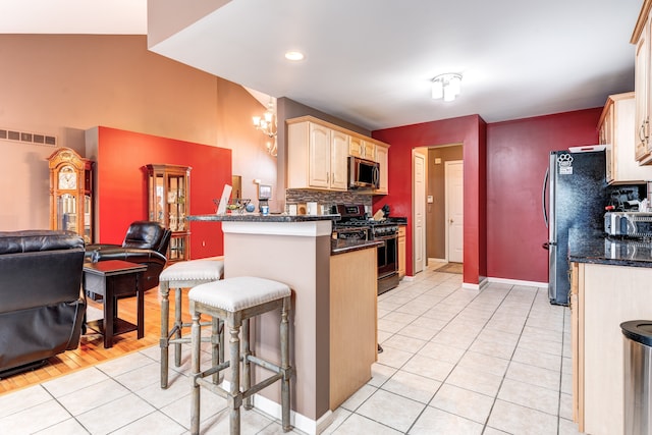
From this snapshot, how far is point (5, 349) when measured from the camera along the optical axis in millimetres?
2207

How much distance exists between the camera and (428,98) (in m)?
4.29

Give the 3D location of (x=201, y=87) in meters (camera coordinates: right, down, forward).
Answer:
(-2.76, -2.88, 7.37)

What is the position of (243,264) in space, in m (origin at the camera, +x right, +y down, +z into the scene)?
(-0.51, 0.29, 2.06)

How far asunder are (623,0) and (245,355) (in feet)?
10.9

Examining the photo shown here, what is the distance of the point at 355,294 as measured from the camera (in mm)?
2111

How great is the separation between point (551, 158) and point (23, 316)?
212 inches

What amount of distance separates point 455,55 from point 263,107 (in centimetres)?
707

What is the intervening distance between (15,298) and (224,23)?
241 centimetres

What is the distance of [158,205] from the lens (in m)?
5.86

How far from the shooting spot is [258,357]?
1970 millimetres

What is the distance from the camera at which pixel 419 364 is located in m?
2.52

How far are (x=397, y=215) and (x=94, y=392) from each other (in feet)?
15.8

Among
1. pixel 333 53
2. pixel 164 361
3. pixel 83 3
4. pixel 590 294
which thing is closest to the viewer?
pixel 590 294

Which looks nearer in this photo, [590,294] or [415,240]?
[590,294]

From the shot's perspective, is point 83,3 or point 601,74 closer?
point 601,74

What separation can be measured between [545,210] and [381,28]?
352cm

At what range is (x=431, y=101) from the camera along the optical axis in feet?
14.5

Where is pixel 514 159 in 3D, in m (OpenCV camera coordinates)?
(2.97, -0.91, 5.23)

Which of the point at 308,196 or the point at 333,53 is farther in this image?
the point at 308,196

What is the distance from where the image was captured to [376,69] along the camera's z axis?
11.2 ft

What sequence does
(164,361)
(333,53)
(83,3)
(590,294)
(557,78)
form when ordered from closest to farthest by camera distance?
1. (590,294)
2. (164,361)
3. (333,53)
4. (557,78)
5. (83,3)

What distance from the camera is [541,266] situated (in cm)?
506
